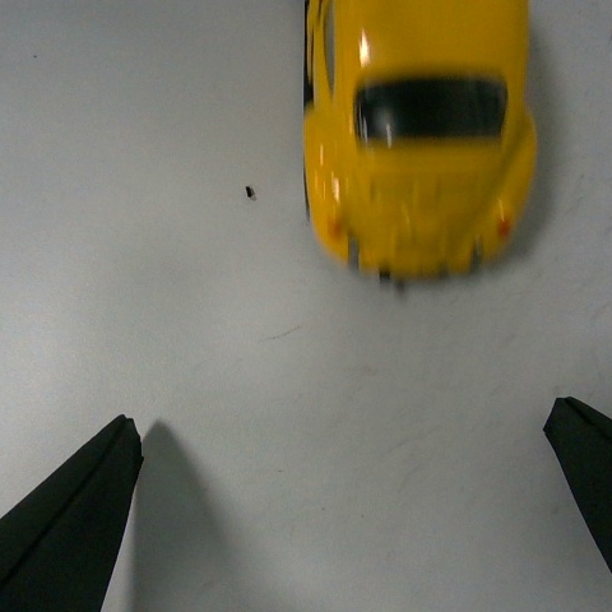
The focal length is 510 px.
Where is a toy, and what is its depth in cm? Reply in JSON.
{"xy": [421, 128], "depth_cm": 8.6}
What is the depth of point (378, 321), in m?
0.11
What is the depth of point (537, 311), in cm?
10.9
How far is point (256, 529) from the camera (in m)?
0.10
